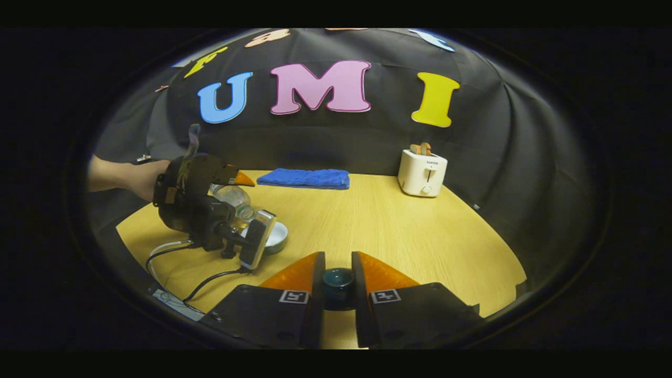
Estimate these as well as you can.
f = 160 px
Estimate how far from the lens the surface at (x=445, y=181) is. 59.7 cm
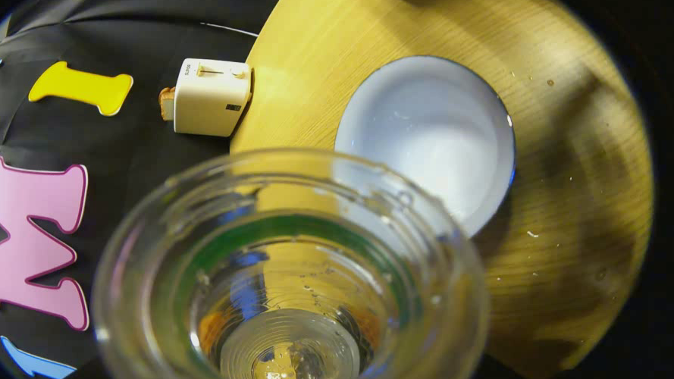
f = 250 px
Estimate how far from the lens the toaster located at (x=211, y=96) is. 43.1 cm
